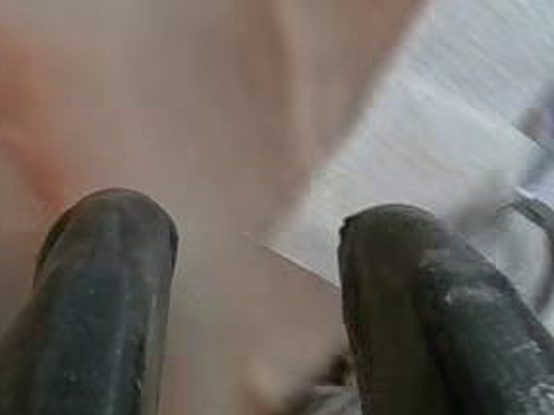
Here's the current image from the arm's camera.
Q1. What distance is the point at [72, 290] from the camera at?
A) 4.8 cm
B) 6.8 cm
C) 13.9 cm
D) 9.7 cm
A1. B)

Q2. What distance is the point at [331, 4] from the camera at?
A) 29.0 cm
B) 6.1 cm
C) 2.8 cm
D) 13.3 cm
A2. D)

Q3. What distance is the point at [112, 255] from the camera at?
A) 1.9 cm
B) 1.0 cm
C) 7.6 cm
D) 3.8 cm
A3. C)

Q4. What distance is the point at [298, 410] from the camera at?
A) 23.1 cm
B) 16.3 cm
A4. B)

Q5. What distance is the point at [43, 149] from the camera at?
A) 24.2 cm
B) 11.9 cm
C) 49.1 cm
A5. B)

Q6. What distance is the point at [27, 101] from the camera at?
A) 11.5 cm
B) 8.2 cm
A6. A)

